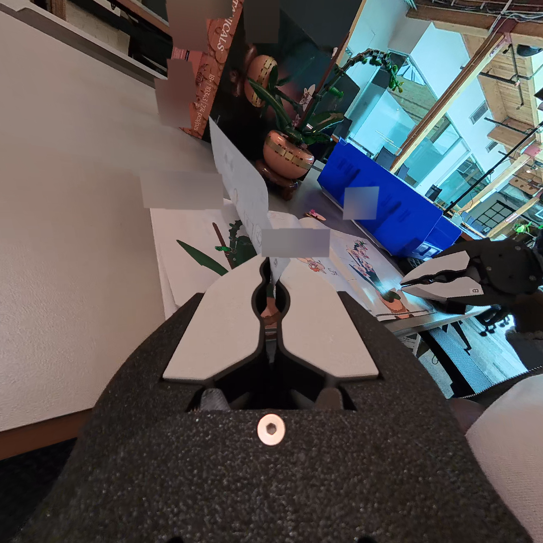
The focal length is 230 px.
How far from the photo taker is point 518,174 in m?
4.984

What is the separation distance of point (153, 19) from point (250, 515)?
1.878 meters

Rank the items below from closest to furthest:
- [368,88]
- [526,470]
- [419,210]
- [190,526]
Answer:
[190,526]
[526,470]
[419,210]
[368,88]

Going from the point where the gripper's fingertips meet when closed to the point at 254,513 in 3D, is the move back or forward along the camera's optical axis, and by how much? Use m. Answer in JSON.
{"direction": "back", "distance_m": 0.105}

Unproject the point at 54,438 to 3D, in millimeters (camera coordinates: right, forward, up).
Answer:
(-75, 79, -58)

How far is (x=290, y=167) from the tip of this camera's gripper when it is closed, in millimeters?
239

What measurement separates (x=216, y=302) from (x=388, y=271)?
1.165 ft

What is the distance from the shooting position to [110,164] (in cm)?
19.9

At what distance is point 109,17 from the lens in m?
1.224

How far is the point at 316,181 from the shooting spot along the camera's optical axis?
1.998 feet

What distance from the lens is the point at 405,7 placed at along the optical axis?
13.499 ft

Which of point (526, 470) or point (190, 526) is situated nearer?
point (190, 526)

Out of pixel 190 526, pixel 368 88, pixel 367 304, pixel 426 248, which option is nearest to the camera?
pixel 190 526

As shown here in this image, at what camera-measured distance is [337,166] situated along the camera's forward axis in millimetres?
511

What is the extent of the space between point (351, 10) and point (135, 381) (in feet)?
2.239

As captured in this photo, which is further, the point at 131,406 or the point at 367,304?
the point at 367,304

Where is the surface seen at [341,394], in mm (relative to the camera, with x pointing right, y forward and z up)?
(19, 61, -33)

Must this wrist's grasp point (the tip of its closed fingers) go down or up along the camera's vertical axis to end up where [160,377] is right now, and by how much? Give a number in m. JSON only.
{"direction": "down", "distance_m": 0.039}

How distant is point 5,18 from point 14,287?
1.583 feet

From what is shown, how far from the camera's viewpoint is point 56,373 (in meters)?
0.087

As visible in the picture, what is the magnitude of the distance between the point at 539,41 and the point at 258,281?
550.0 centimetres

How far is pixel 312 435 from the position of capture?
0.159 feet

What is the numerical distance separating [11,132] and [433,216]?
50.3 cm

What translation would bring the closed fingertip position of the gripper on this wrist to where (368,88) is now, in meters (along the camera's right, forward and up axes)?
(2.025, 4.618, 3.825)

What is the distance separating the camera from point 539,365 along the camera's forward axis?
301 millimetres

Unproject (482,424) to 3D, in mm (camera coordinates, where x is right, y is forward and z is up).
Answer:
(126, 136, -91)

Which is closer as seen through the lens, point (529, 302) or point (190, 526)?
point (190, 526)
